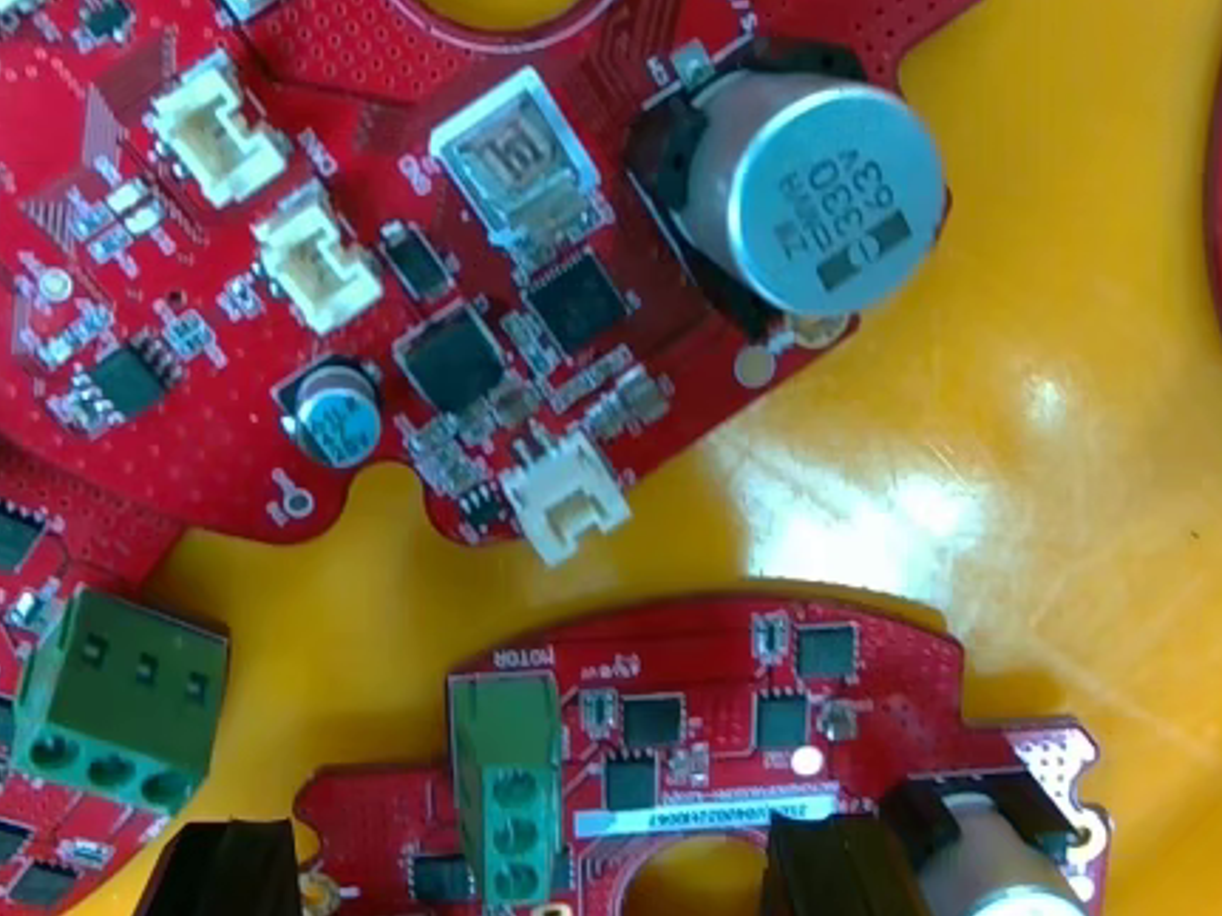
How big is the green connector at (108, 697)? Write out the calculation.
Actual span ≈ 1.7 cm
Edge pixels: (26, 675), (215, 726)
Span in the image = √((215 − 26)² + (726 − 675)²) = 196 px
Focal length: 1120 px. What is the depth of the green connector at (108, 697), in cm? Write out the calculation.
Depth = focal length × actual span ÷ span in the image = 1120 × 1.7 ÷ 196 = 9.7 cm
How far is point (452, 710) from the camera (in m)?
0.113
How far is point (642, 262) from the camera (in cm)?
8.9
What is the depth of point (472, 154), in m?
0.081
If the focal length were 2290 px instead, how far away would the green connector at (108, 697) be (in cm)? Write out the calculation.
Depth = focal length × actual span ÷ span in the image = 2290 × 1.7 ÷ 196 = 19.9 cm
